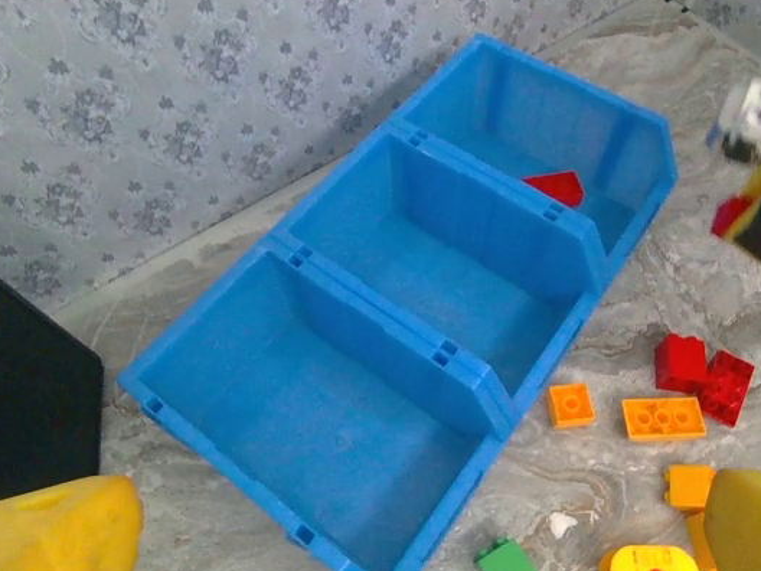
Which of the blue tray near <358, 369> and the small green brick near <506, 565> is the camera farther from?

Farther: the blue tray

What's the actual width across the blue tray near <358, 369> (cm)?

It measures about 24.2cm.

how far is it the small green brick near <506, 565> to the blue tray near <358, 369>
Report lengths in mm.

Straight line: 201mm.

